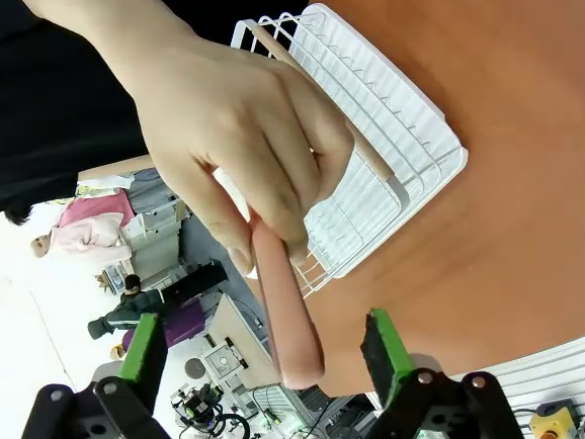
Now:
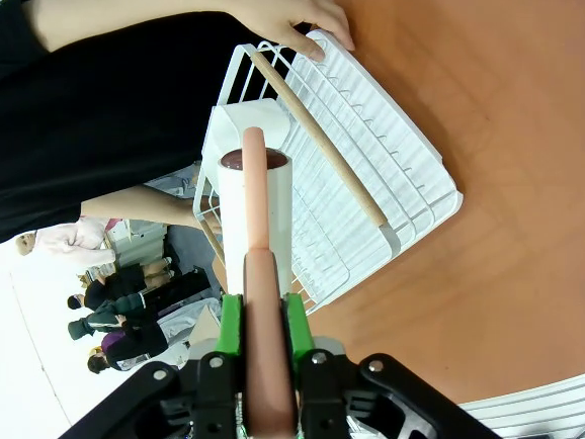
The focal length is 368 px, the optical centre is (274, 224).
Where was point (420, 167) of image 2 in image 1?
[424, 127]
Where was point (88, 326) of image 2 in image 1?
[108, 324]
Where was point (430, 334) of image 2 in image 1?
[447, 297]
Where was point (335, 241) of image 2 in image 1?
[347, 210]
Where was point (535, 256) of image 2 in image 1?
[544, 206]
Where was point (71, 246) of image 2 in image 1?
[86, 245]
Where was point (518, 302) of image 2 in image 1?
[531, 256]
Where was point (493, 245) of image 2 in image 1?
[502, 198]
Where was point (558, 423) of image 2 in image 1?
[581, 385]
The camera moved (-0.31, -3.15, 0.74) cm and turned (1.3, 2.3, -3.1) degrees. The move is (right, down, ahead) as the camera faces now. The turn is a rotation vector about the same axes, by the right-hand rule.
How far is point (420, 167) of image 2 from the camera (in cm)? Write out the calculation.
In image 1: (424, 127)
Lens distortion: too large to triangulate
Depth ~ 42.1 cm
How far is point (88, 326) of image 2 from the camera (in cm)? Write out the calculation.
In image 1: (108, 324)
Lens distortion: too large to triangulate
Depth ~ 323.1 cm
